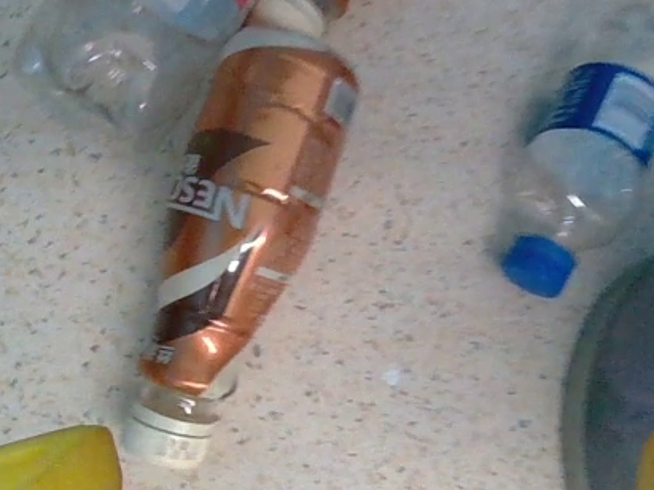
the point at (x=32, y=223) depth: 25.1 centimetres
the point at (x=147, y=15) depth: 22.8 centimetres
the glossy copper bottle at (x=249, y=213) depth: 22.0 centimetres
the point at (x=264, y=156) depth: 22.2 centimetres
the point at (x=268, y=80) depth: 22.6 centimetres
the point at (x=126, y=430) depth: 22.7 centimetres
